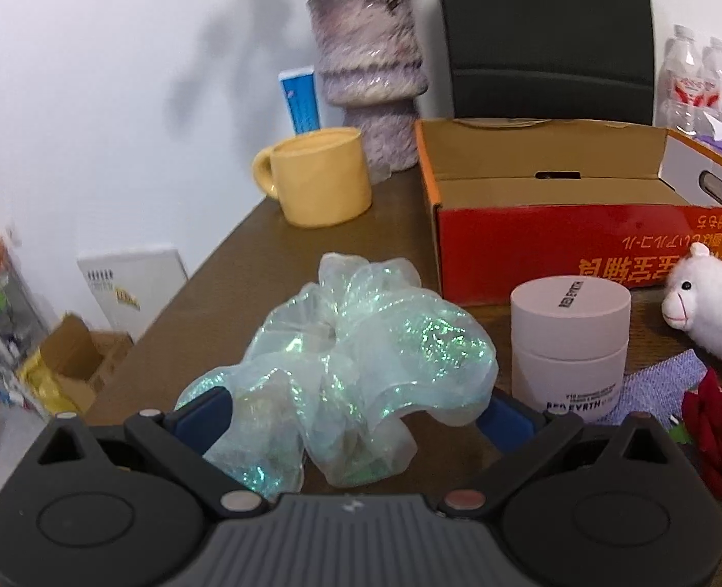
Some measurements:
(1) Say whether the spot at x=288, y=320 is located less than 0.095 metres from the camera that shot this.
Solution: No
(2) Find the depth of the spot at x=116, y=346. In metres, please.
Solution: 0.964 metres
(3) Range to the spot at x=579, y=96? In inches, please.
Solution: 13.6 inches
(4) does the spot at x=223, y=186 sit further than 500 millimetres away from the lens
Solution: Yes
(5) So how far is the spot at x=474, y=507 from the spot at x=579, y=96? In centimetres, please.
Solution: 45.4 centimetres
